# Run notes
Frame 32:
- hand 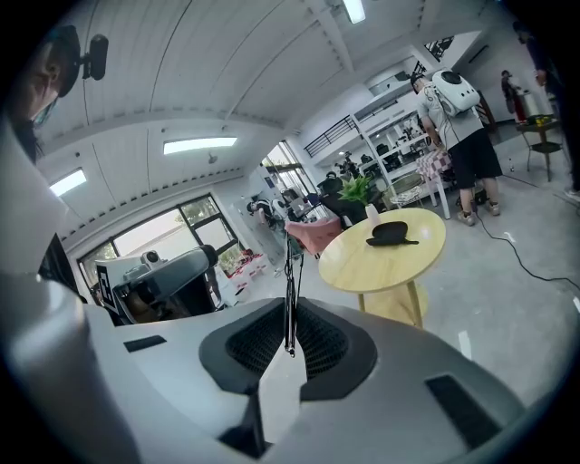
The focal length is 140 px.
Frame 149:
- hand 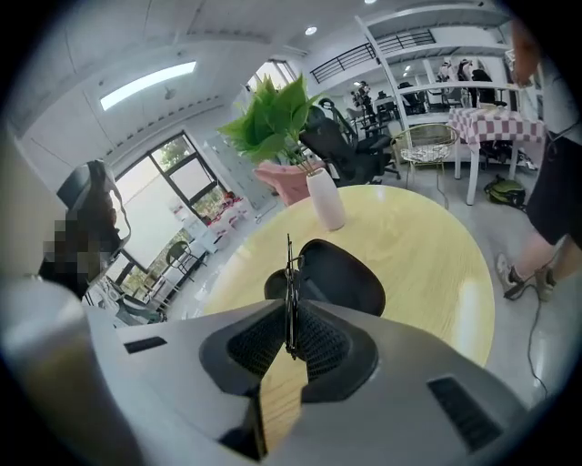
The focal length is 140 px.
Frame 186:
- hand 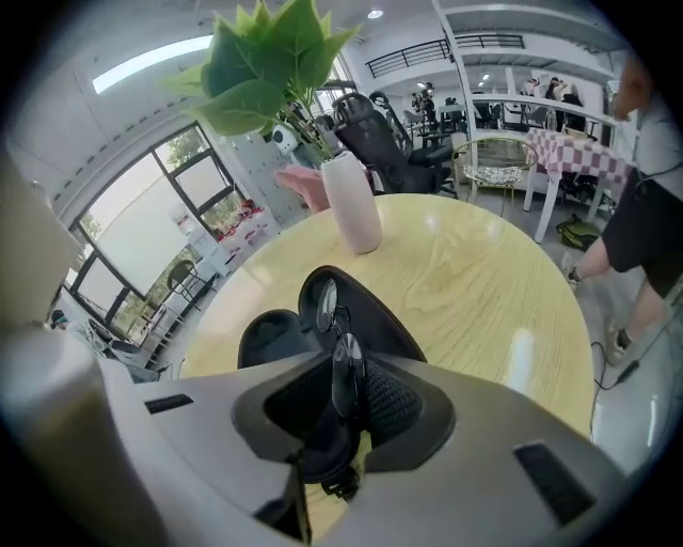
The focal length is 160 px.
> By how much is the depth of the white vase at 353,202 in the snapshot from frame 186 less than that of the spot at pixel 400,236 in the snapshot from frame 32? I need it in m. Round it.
0.3 metres
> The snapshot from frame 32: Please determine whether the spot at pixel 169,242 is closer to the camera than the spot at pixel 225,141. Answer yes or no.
no
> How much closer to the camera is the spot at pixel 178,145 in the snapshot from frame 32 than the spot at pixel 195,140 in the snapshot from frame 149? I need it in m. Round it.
1.0 metres
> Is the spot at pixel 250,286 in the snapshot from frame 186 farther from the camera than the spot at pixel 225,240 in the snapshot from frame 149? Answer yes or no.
no
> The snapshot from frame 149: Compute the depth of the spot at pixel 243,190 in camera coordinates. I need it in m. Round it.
2.8 metres
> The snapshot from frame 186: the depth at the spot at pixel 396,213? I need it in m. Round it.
0.3 metres
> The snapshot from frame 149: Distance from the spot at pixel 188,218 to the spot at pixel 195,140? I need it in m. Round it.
1.8 metres
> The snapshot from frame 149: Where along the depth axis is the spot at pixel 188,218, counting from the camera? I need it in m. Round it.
2.2 metres
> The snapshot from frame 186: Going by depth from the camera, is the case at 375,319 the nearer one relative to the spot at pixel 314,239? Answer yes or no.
yes
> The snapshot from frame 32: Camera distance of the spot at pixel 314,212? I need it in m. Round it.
4.8 metres
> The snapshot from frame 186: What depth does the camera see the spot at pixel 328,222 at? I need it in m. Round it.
0.4 metres
